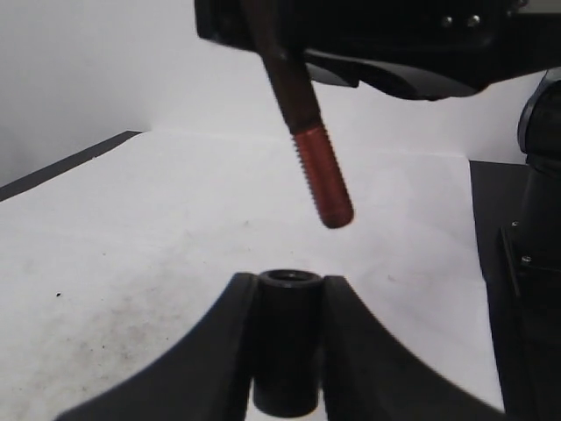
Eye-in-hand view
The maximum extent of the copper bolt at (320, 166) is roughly 3cm.
